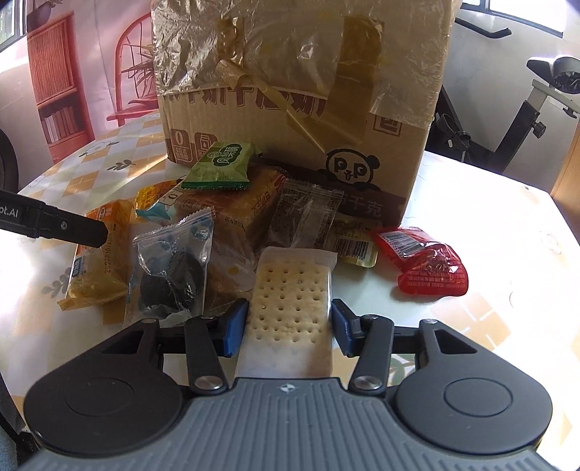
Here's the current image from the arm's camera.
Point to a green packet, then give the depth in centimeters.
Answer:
(221, 167), 19.6 cm
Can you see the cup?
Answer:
no
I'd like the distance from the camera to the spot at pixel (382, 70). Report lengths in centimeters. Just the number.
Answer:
14.9
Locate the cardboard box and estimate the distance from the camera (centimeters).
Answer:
(285, 120), 21.0 cm
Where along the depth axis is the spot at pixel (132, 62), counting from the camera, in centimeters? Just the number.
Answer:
62.3
